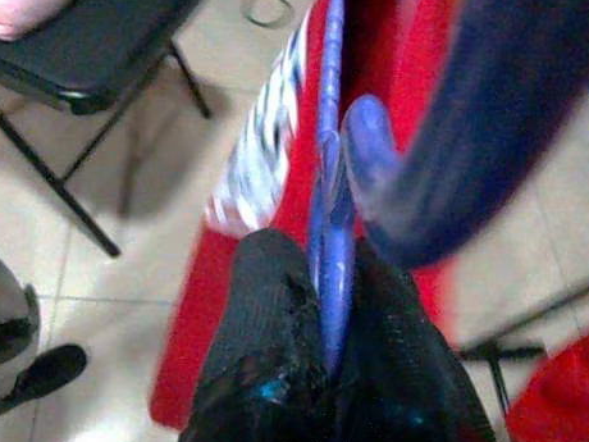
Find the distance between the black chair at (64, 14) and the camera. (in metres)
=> 0.771 m
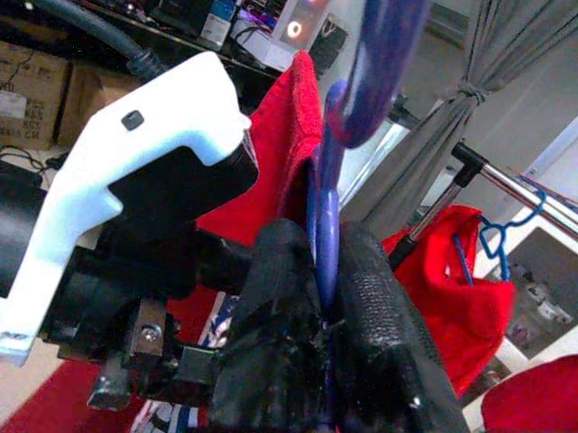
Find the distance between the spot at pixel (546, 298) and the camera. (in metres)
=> 0.995 m
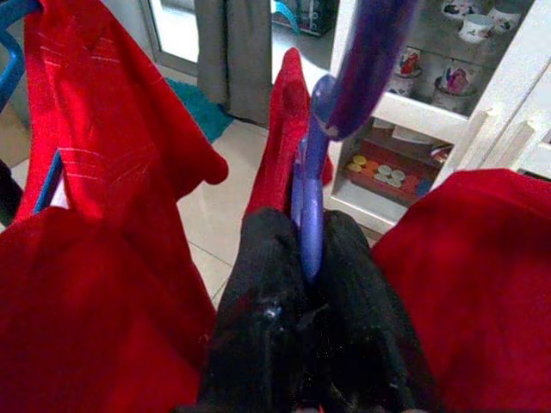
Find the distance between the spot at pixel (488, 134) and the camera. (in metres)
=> 0.634 m
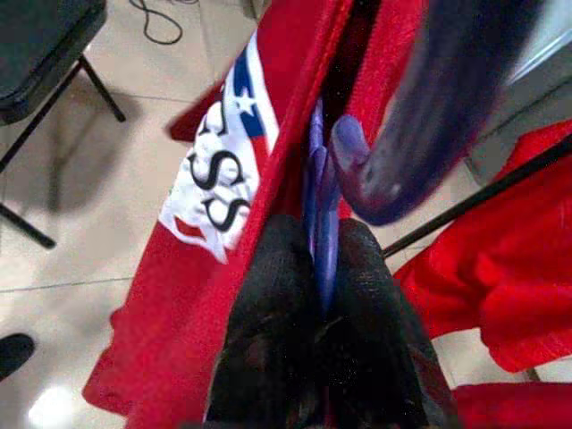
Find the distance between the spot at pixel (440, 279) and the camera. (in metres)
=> 0.651 m
